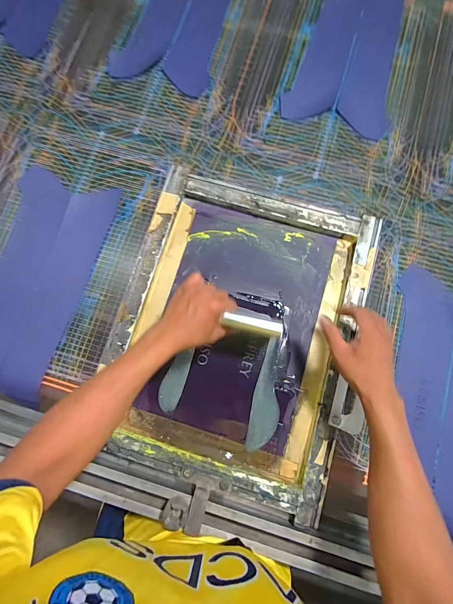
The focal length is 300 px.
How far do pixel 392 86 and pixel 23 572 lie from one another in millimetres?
952

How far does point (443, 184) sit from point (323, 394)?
49.1 centimetres

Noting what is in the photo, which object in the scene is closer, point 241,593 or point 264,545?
point 241,593

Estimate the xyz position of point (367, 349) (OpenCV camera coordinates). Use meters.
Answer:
(0.195, 0.065, 0.416)

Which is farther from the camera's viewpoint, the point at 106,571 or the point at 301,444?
the point at 301,444

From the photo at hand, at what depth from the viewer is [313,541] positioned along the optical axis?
478 millimetres

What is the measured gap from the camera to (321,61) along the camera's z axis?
0.68m

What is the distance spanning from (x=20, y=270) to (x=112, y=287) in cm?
19.0

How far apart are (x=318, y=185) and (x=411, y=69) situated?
0.35 meters

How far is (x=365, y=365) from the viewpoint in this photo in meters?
0.41

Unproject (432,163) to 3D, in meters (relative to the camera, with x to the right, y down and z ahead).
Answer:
(0.425, -0.285, 0.624)

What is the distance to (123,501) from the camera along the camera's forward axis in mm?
501

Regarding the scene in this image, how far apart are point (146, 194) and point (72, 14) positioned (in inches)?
19.98

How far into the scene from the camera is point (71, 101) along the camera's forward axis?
26.59 inches

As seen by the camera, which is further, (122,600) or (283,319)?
(283,319)

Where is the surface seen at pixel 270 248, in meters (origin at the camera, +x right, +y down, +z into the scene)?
(0.087, -0.105, 0.595)

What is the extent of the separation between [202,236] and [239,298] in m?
0.15

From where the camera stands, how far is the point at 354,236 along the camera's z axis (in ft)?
1.89

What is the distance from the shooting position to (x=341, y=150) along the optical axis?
2.083 feet

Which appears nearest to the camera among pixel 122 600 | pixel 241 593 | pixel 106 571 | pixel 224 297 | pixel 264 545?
pixel 122 600

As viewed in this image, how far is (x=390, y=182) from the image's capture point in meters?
0.62

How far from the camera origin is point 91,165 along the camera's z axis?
2.120 feet

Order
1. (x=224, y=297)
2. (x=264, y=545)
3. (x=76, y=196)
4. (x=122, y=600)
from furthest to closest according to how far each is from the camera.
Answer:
(x=76, y=196) > (x=264, y=545) > (x=224, y=297) > (x=122, y=600)
